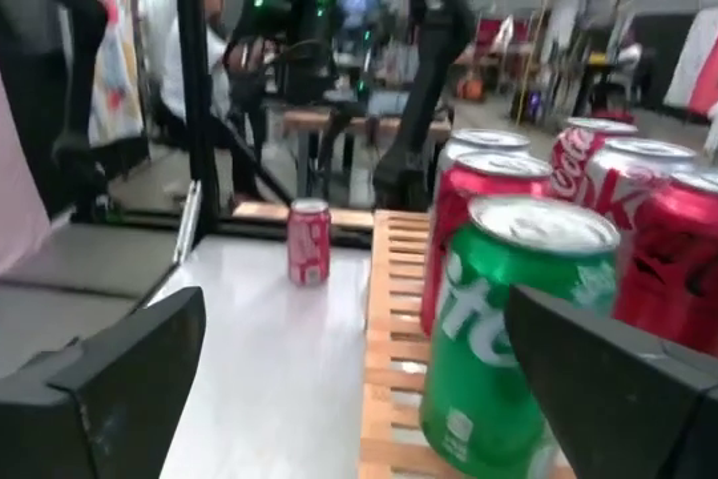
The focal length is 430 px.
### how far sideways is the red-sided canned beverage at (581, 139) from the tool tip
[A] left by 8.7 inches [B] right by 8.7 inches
B

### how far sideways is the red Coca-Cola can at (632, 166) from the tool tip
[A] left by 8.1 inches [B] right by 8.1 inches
B

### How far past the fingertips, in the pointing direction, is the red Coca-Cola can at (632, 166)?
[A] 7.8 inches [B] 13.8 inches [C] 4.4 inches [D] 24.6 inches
A

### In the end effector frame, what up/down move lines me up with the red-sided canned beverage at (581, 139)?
Up by 0.3 inches

